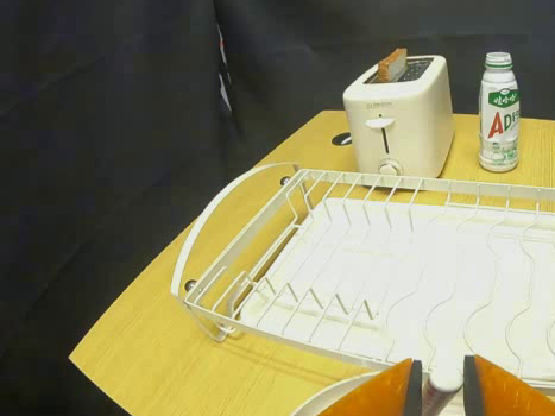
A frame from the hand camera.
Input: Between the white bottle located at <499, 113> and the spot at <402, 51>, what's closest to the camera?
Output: white bottle located at <499, 113>
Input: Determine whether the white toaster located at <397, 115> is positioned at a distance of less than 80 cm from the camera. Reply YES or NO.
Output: YES
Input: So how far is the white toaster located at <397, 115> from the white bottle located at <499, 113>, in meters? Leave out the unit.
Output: 0.138
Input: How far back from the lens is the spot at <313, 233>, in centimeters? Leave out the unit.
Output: 48.5
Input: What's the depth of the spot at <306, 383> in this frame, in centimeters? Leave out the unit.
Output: 30.9
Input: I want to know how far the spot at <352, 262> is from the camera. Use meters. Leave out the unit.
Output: 0.421
